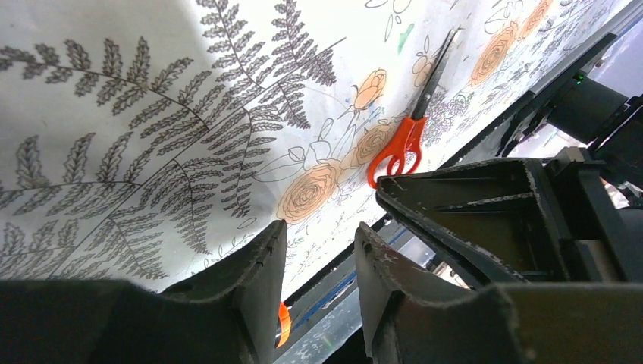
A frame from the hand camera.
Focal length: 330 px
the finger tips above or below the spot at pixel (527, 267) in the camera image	above
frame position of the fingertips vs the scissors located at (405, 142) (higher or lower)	lower
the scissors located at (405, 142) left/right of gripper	right
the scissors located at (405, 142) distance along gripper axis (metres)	0.058
